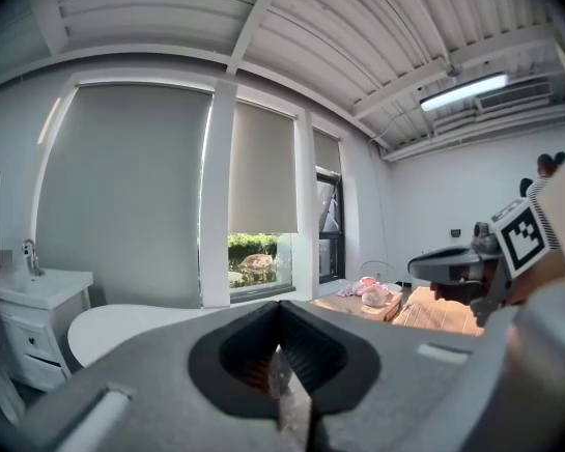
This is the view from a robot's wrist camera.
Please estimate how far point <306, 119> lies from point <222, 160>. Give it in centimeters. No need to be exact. approximately 117 cm
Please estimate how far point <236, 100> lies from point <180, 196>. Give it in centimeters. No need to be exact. approximately 121 cm
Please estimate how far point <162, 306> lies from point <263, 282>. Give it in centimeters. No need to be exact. approximately 103 cm
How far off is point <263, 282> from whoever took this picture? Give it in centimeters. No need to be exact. approximately 170 cm
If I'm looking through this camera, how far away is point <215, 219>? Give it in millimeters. approximately 1127 mm
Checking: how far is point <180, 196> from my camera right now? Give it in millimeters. approximately 1132 mm
